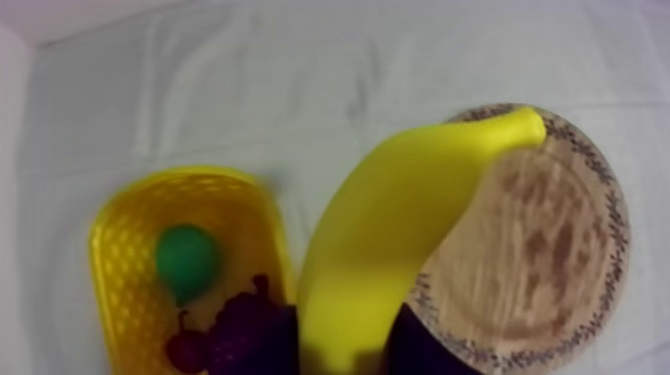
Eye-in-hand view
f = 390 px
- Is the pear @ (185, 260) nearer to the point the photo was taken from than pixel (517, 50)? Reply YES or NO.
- YES
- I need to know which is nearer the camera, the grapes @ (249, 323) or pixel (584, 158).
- The grapes @ (249, 323)
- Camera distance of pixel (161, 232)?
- Roughly 36.1 centimeters
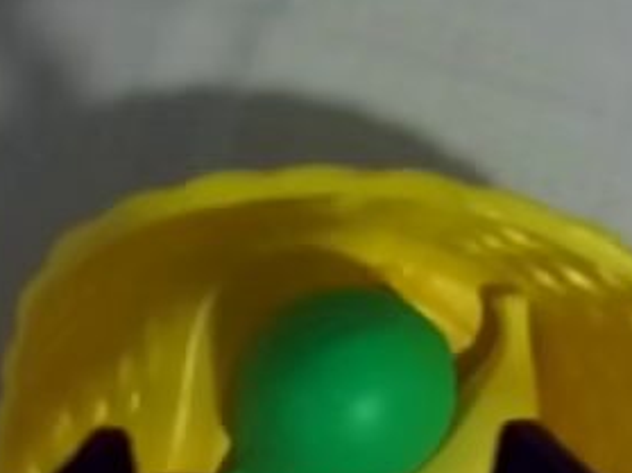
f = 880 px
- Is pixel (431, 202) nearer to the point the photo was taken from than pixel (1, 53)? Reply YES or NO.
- YES
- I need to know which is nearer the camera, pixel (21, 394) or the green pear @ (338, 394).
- Pixel (21, 394)
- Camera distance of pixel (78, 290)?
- Roughly 21.5 centimeters
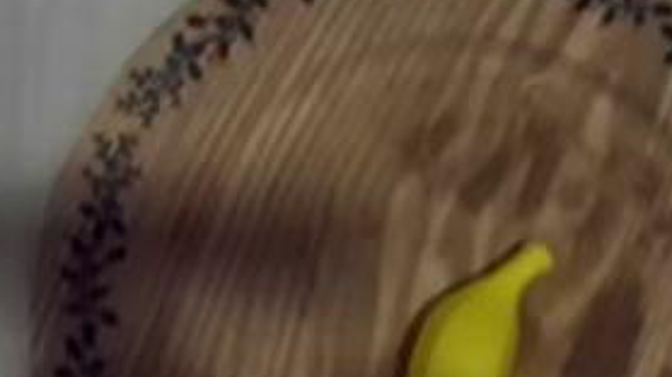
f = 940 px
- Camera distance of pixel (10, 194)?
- Roughly 38.1 centimeters
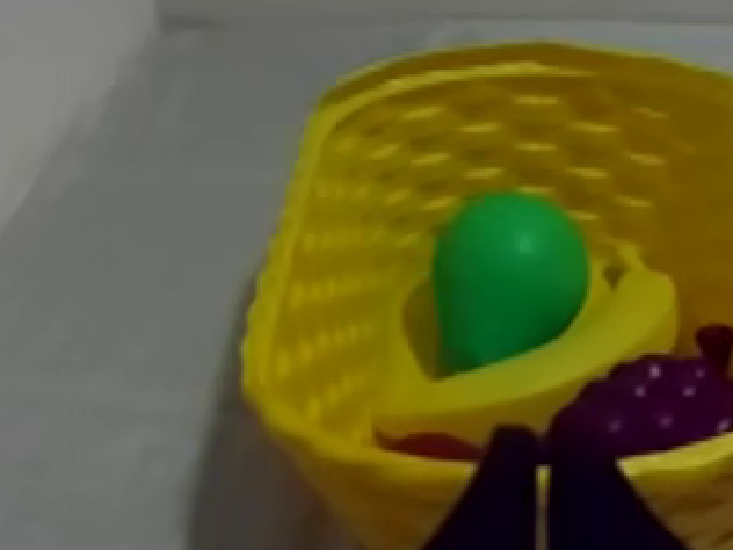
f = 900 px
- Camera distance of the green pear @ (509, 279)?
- Roughly 34.1 centimeters
